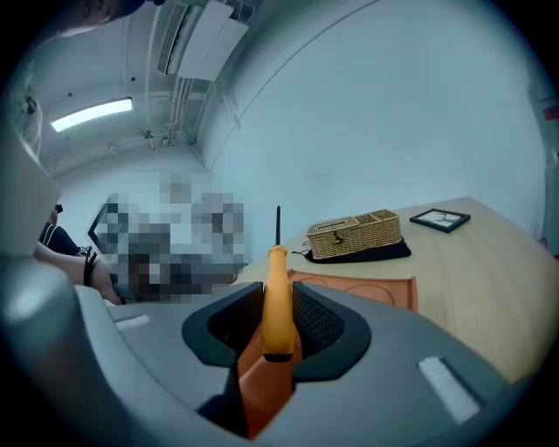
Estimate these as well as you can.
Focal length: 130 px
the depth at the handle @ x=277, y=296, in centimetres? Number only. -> 9.9
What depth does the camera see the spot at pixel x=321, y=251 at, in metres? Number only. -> 0.423
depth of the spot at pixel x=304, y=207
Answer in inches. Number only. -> 42.8
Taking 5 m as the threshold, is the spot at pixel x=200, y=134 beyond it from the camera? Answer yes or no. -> No
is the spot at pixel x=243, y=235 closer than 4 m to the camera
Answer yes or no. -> Yes
